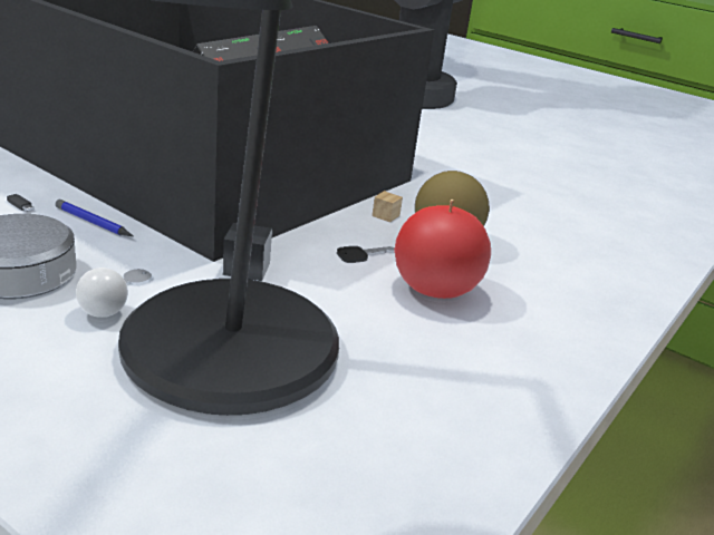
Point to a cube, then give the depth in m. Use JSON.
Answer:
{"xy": [387, 206], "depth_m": 0.764}

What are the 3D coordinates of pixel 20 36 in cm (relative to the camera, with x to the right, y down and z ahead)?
(-32.4, -22.3, 73.5)

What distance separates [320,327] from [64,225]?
0.753 ft

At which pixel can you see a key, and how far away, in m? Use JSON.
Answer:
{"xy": [360, 253], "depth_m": 0.695}

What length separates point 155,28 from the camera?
993mm

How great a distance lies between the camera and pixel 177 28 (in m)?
1.021

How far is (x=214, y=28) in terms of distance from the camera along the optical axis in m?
0.981

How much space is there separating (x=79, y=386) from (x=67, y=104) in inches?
13.27

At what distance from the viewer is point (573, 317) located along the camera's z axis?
2.113 ft

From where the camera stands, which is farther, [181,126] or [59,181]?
[59,181]

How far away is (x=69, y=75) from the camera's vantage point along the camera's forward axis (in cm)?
70.4

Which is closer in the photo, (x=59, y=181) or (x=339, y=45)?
(x=339, y=45)

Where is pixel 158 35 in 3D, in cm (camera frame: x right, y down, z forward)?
(-26.0, -30.5, 100.1)

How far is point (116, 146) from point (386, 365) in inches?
13.05

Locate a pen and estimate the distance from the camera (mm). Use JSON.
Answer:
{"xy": [92, 217], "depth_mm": 691}

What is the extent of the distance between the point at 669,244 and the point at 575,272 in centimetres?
14.9

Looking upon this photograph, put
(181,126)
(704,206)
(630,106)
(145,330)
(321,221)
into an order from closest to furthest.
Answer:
(145,330) → (181,126) → (321,221) → (704,206) → (630,106)

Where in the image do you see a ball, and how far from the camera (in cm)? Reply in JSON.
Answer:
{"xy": [102, 292], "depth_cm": 54.5}

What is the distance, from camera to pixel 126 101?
66.3 centimetres

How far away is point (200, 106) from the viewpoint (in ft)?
1.986

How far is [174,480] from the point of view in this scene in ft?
1.419
